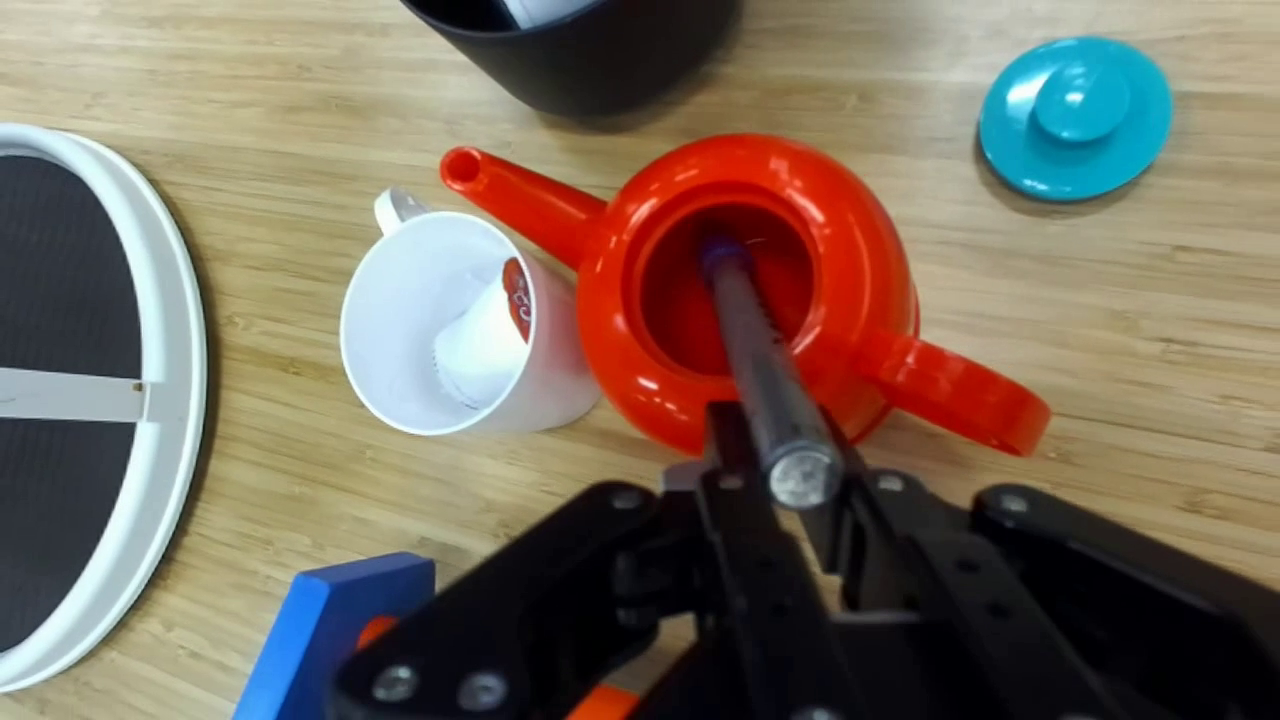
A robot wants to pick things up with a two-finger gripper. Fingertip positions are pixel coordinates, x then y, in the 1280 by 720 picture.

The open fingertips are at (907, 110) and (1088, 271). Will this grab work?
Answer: No

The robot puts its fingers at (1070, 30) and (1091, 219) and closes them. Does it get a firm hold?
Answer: Yes

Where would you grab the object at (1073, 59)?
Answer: [[957, 85], [1191, 168]]

